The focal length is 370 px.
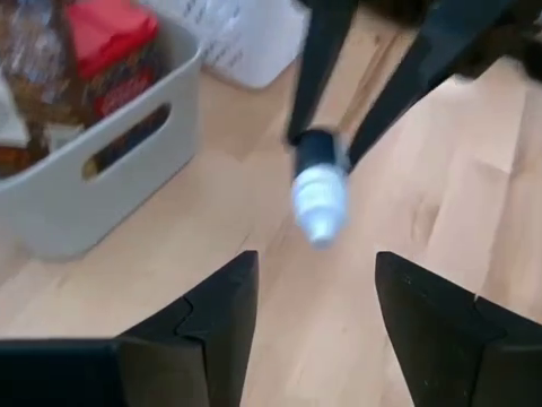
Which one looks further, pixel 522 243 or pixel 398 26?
pixel 398 26

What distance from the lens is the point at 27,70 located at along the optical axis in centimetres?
16.3

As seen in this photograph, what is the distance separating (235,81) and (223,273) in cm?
23.9

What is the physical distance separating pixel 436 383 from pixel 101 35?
0.203 m

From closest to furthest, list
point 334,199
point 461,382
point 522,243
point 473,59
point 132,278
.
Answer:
point 461,382, point 334,199, point 473,59, point 132,278, point 522,243

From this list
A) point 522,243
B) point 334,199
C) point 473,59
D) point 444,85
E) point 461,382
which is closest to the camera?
point 461,382

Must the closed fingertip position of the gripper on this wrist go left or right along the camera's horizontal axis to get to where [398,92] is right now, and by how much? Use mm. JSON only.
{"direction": "right", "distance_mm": 29}

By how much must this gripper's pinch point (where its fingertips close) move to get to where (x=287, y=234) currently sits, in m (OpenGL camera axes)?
(-0.004, 0.000, -0.125)

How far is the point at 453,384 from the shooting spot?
0.065m

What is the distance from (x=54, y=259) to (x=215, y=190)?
0.329 ft

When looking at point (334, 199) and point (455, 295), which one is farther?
point (334, 199)

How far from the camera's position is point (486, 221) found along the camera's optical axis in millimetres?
257

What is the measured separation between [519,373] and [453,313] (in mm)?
18

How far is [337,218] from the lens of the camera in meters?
0.111

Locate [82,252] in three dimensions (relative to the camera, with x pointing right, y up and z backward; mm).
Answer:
(-107, -28, -212)

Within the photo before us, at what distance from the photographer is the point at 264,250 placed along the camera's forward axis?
0.741ft

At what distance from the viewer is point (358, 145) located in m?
0.127

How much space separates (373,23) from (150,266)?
1.075 ft

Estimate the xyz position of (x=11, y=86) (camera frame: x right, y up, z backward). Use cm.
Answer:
(-11.6, 5.2, -16.7)

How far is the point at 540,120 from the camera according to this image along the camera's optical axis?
1.065 feet

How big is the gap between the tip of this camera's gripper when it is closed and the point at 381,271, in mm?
18

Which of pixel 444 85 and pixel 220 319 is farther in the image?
pixel 444 85

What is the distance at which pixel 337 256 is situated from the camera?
0.752 ft

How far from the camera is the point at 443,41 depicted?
0.391ft

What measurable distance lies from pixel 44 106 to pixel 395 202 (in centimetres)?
21.5

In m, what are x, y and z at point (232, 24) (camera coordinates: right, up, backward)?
(-0.027, 0.123, -0.253)

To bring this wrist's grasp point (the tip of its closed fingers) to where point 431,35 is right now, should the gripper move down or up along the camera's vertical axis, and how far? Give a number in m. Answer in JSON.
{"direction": "up", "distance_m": 0.076}
